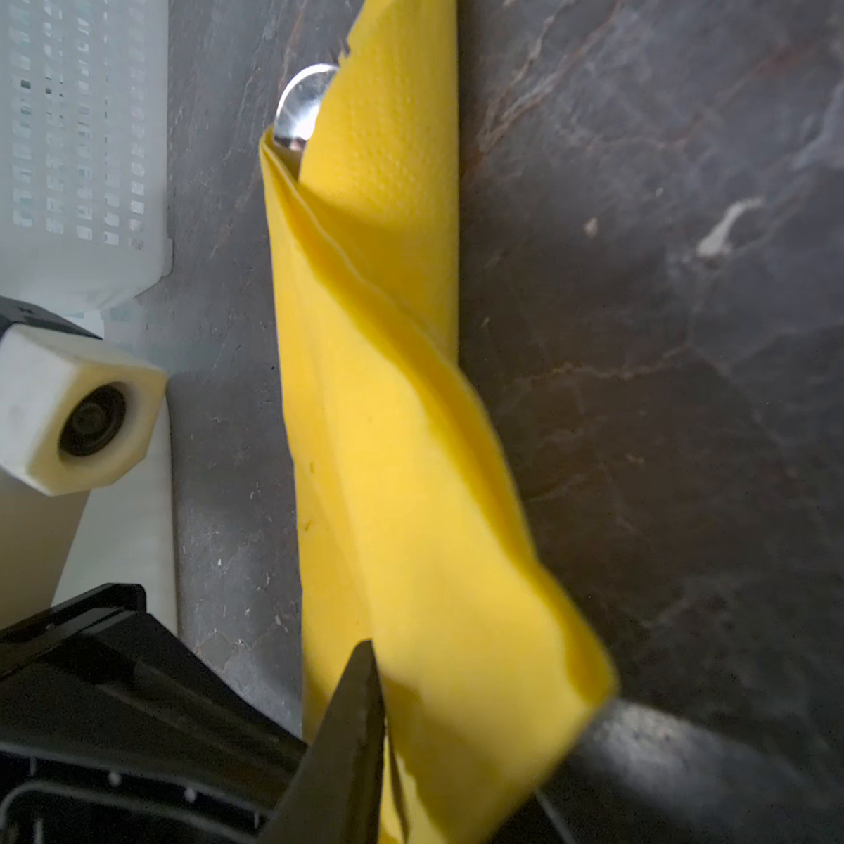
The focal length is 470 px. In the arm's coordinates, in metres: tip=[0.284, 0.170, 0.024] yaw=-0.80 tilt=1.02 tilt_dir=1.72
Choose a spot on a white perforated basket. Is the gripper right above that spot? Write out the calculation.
White perforated basket: at (47, 74)
Going straight down, the gripper lands at: (457, 654)
Gap right in the picture ≈ -0.232 m
Gap up in the picture ≈ 0.222 m
Picture right, in the arm's axes = (cos(yaw), sin(yaw)) = (cos(-0.80), sin(-0.80)) = (0.697, -0.717)
Picture up, in the arm's axes = (-sin(yaw), cos(yaw)) = (0.717, 0.697)
Move = gap right × picture right + gap up × picture up = -0.232 × (0.697, -0.717) + 0.222 × (0.717, 0.697) = (-0.003, 0.321) m
Target = tip + move = (0.284, 0.170) + (-0.003, 0.321) = (0.281, 0.491) m
Distance to move = √((-0.003)² + 0.321²) = 0.321 m
Lined up (within 0.02 m)? 0.321 ≥ 0.02, so no
